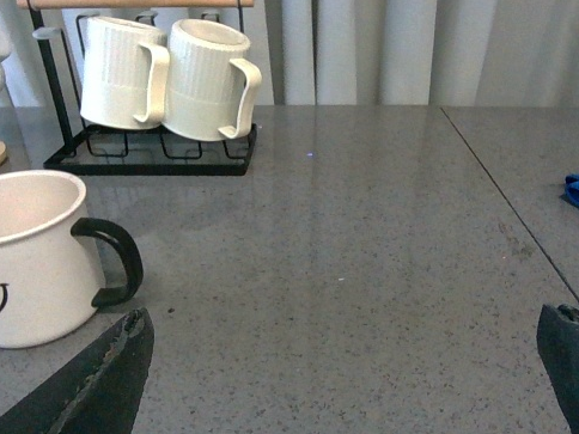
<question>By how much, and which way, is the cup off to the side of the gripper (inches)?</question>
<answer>left: 6.6</answer>
